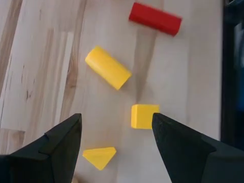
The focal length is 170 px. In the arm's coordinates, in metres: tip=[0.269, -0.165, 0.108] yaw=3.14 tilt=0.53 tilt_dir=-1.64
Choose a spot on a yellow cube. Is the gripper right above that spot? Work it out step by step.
Yellow cube: at (145, 116)
Going straight down, the gripper lands at: (108, 122)
Error right in the picture ≈ 0.043 m
Error up in the picture ≈ 0.007 m
Picture right, in the arm's axes = (cos(yaw), sin(yaw)) = (cos(3.14), sin(3.14)) = (-1.000, 0.002)
Picture up, in the arm's axes = (-sin(yaw), cos(yaw)) = (-0.002, -1.000)
Move = error right × picture right + error up × picture up = 0.043 × (-1.000, 0.002) + 0.007 × (-0.002, -1.000) = (-0.043, -0.007) m
New position = tip + move = (0.269, -0.165) + (-0.043, -0.007) = (0.226, -0.172) m
Length of the move = √((-0.043)² + (-0.007)²) = 0.044 m
Lined up (within 0.02 m)? 0.044 ≥ 0.02, so no
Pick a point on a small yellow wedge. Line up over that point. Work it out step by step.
Small yellow wedge: at (99, 157)
Going straight down, the gripper lands at: (108, 122)
Error right in the picture ≈ -0.014 m
Error up in the picture ≈ -0.040 m
Picture right, in the arm's axes = (cos(yaw), sin(yaw)) = (cos(3.14), sin(3.14)) = (-1.000, 0.002)
Picture up, in the arm's axes = (-sin(yaw), cos(yaw)) = (-0.002, -1.000)
Move = error right × picture right + error up × picture up = -0.014 × (-1.000, 0.002) + (-0.040) × (-0.002, -1.000) = (0.014, 0.040) m
New position = tip + move = (0.269, -0.165) + (0.014, 0.040) = (0.283, -0.125) m
Length of the move = √(0.014² + 0.040²) = 0.042 m
Lined up to begin with (within 0.02 m)? 0.042 ≥ 0.02, so no
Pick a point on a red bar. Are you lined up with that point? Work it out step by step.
Red bar: at (155, 19)
Going straight down, the gripper lands at: (108, 122)
Error right in the picture ≈ 0.068 m
Error up in the picture ≈ 0.148 m
Picture right, in the arm's axes = (cos(yaw), sin(yaw)) = (cos(3.14), sin(3.14)) = (-1.000, 0.002)
Picture up, in the arm's axes = (-sin(yaw), cos(yaw)) = (-0.002, -1.000)
Move = error right × picture right + error up × picture up = 0.068 × (-1.000, 0.002) + 0.148 × (-0.002, -1.000) = (-0.068, -0.148) m
New position = tip + move = (0.269, -0.165) + (-0.068, -0.148) = (0.201, -0.313) m
Length of the move = √((-0.068)² + (-0.148)²) = 0.163 m
Lined up (within 0.02 m)? 0.163 ≥ 0.02, so no
